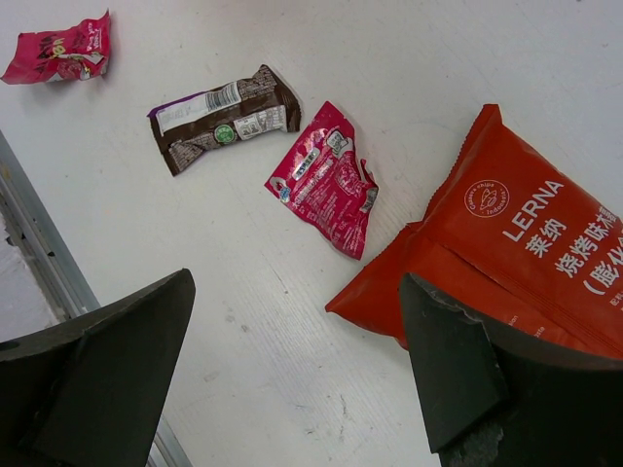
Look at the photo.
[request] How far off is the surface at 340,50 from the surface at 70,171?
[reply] 280 mm
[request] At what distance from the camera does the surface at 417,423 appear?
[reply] 298 mm
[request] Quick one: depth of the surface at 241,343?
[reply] 327 mm
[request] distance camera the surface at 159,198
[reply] 349 mm
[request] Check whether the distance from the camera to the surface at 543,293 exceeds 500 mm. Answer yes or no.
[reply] No
